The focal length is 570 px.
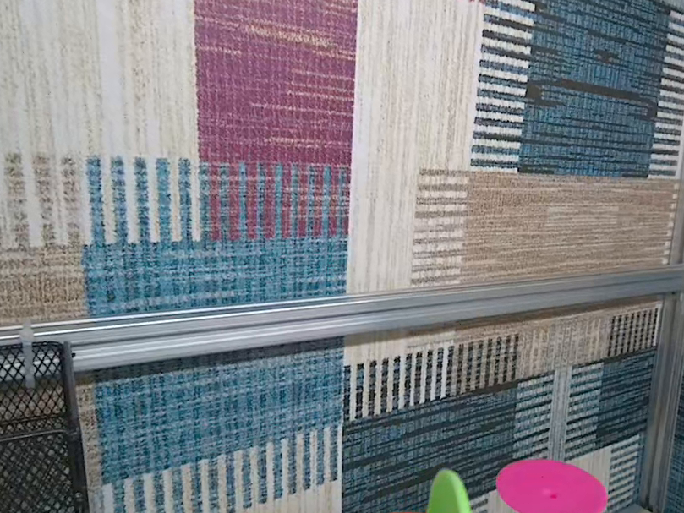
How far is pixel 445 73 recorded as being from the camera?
1.896ft

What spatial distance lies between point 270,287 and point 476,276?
0.780 ft

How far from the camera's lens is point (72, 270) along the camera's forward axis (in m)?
0.484

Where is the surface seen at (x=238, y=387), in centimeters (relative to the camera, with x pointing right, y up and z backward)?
(-8.9, -11.4, -55.7)

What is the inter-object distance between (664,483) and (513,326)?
0.456 meters

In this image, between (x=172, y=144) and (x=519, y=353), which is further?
(x=519, y=353)

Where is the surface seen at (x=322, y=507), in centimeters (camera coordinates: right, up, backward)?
(-1.7, -25.2, -61.6)

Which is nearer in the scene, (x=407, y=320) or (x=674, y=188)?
(x=407, y=320)

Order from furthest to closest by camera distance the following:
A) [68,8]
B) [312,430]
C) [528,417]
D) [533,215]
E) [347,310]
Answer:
[528,417]
[533,215]
[312,430]
[347,310]
[68,8]

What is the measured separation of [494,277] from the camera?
663 millimetres

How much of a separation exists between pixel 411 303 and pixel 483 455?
10.82 inches

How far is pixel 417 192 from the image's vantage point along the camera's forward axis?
59.3 centimetres

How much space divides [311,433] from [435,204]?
255 mm

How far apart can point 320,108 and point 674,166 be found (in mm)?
556

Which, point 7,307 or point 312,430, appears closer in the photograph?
point 7,307

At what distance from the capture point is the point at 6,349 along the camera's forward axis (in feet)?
1.412

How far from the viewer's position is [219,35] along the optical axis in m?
0.489

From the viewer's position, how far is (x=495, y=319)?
67.7 centimetres

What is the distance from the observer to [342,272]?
57.6 centimetres

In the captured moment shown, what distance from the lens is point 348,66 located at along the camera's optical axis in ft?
1.755

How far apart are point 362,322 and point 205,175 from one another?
17.4 centimetres

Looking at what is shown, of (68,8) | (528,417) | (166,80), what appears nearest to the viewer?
(68,8)

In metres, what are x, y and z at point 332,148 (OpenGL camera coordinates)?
(-0.003, 0.091, -0.545)
